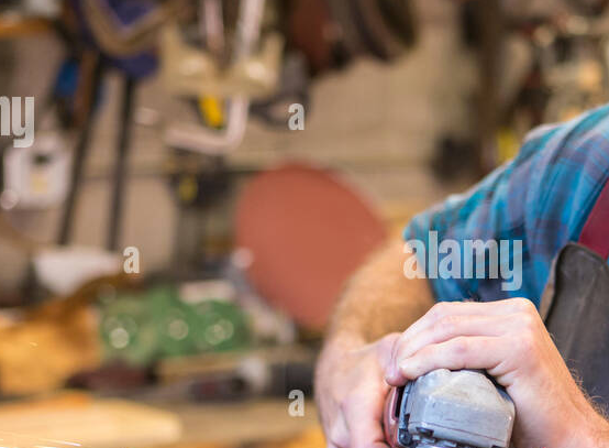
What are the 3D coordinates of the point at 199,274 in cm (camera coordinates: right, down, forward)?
(-28, 14, 389)

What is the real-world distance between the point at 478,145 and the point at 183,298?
1037 mm

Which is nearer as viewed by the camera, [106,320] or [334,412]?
[334,412]

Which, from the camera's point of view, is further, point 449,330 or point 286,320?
point 286,320

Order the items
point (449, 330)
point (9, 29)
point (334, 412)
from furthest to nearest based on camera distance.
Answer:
point (9, 29)
point (334, 412)
point (449, 330)

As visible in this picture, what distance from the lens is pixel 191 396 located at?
136 inches

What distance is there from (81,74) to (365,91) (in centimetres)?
99

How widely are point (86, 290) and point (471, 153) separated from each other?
4.23 ft

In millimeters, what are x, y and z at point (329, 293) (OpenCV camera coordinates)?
(64, 179, 3709)

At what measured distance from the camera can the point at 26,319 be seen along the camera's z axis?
342 cm

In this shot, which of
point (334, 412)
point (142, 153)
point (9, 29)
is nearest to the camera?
point (334, 412)

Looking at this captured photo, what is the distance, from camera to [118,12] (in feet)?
10.8

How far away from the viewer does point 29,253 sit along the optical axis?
145 inches

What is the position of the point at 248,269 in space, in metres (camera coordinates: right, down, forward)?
(-0.14, 0.12, 3.77)

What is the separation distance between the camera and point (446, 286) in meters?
1.90

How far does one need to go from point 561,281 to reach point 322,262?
2051 mm

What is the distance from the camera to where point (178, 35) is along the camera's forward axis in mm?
3482

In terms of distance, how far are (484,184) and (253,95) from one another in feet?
5.45

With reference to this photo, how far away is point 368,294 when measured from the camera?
1923 millimetres

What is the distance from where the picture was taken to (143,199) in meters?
3.92

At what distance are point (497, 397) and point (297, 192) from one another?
103 inches

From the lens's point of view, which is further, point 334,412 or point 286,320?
point 286,320

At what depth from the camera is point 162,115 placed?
12.6 ft
